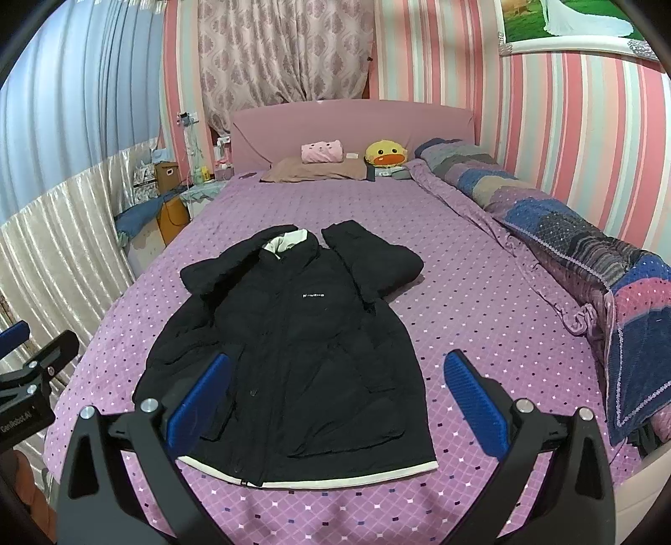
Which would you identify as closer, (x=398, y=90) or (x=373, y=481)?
(x=373, y=481)

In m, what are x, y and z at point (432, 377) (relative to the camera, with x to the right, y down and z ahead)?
(0.191, 0.203, 0.464)

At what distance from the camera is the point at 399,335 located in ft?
1.581

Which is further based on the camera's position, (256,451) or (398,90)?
(398,90)

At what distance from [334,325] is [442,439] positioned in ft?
1.053

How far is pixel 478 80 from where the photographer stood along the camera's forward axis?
4.601ft

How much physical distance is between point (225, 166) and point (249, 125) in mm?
401

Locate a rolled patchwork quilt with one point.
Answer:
(565, 234)

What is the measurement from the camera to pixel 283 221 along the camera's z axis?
1.088m

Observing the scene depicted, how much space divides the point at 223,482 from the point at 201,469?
4.2 centimetres

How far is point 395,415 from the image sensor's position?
34.8 centimetres

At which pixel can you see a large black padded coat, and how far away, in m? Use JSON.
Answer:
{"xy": [293, 348], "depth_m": 0.488}

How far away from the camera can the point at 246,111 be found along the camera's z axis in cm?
167.1

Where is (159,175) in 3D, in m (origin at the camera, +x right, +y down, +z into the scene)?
(-1.513, -0.854, 1.707)

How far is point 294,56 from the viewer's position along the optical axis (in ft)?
4.718

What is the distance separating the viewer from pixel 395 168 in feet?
5.403

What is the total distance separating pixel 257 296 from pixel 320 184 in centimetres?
105.7

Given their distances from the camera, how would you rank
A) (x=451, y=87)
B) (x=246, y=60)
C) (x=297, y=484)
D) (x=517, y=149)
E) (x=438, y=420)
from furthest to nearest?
(x=451, y=87) → (x=246, y=60) → (x=517, y=149) → (x=438, y=420) → (x=297, y=484)

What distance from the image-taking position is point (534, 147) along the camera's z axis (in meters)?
1.056
